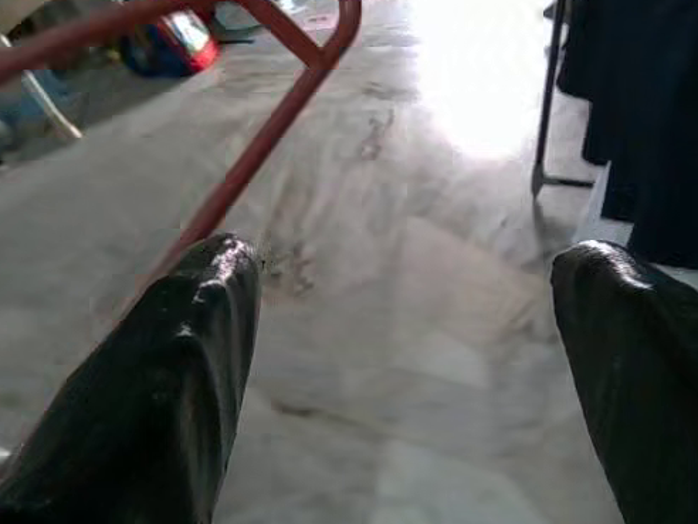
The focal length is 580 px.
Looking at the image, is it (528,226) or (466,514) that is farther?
(528,226)

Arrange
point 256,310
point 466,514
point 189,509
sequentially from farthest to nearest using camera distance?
point 466,514
point 256,310
point 189,509

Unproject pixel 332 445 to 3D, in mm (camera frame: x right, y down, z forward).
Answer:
(-24, 270, 857)

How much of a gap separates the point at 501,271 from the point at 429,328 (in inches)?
7.30

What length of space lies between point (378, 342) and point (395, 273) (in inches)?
6.49

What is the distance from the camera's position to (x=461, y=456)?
2.715 feet

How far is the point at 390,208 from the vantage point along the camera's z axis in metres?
1.217

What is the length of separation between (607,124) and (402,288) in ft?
1.493

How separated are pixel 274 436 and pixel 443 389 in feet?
0.877

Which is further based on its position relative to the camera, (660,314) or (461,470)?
(461,470)

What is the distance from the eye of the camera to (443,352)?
0.940 meters

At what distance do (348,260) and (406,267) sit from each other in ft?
0.377

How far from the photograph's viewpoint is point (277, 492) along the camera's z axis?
82.9 centimetres

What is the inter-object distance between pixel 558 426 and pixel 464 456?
0.476 feet

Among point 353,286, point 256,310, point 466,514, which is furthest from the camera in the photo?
point 353,286

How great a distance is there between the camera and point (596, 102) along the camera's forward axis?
0.753 meters

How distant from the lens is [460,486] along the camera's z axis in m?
0.804

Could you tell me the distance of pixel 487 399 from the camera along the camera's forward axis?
0.875 m

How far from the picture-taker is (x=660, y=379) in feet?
0.218

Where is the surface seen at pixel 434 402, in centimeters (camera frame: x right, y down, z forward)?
(13.1, 21.4, 88.1)

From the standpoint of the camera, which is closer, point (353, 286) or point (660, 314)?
point (660, 314)

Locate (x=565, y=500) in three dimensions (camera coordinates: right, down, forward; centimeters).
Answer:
(29.3, 32.3, 78.0)

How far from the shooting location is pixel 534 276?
1031 millimetres
